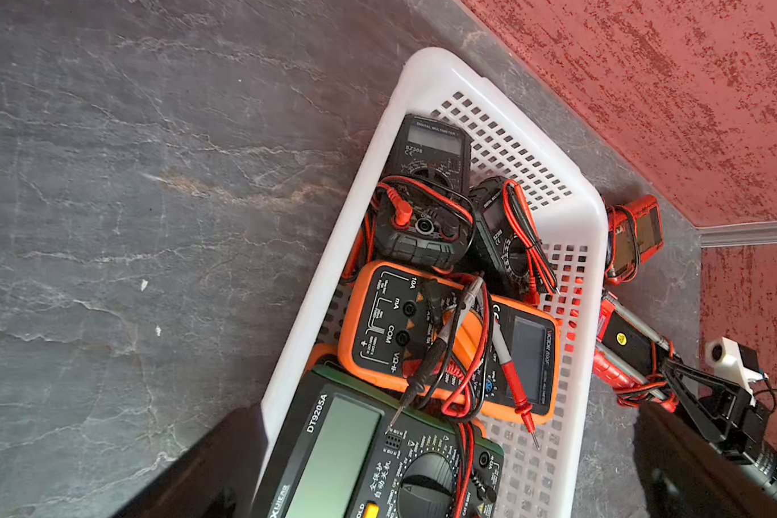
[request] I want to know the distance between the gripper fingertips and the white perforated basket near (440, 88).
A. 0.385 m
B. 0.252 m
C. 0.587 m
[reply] B. 0.252 m
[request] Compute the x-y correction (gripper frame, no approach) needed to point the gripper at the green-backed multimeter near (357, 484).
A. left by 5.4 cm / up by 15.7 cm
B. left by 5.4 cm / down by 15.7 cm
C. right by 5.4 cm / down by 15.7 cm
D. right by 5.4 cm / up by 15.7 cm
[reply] B. left by 5.4 cm / down by 15.7 cm
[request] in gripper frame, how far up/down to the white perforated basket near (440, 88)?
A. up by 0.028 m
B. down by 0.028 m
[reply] A. up by 0.028 m
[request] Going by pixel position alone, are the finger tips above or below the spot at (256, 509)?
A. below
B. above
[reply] B. above
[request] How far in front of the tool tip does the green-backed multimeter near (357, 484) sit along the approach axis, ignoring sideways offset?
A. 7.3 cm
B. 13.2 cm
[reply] A. 7.3 cm
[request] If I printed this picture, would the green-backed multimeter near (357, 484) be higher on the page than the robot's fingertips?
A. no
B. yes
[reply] A. no
